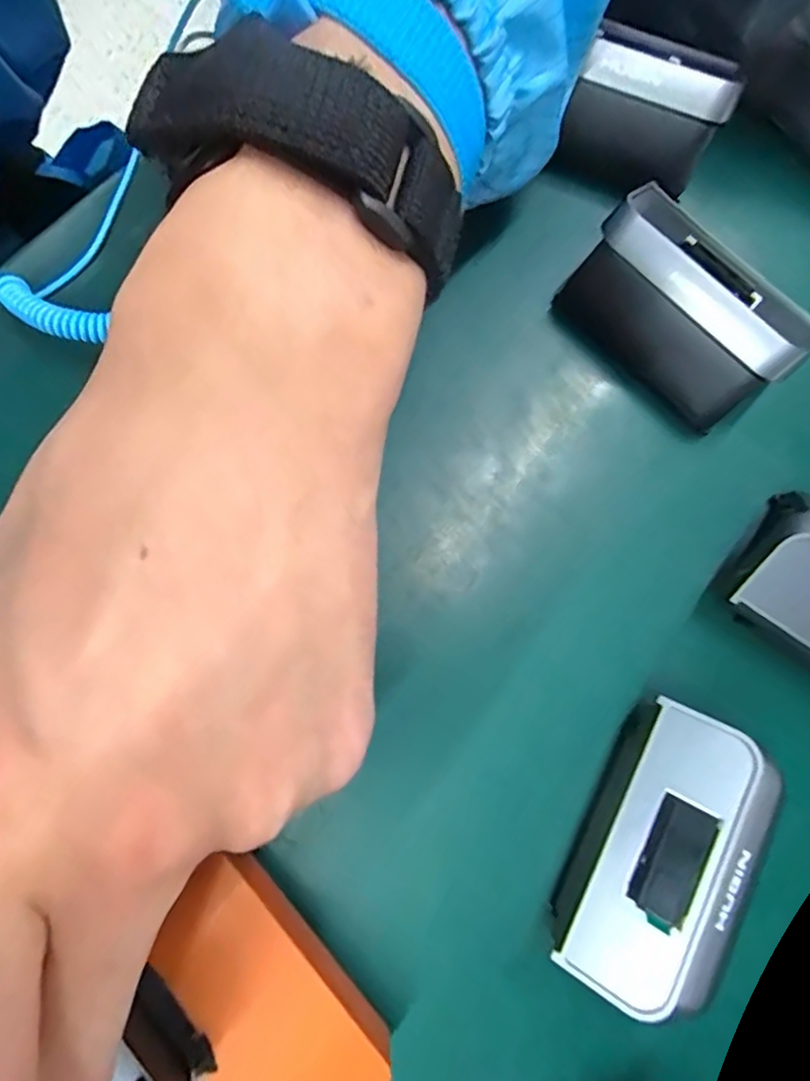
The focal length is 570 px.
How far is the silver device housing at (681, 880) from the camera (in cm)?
15.6
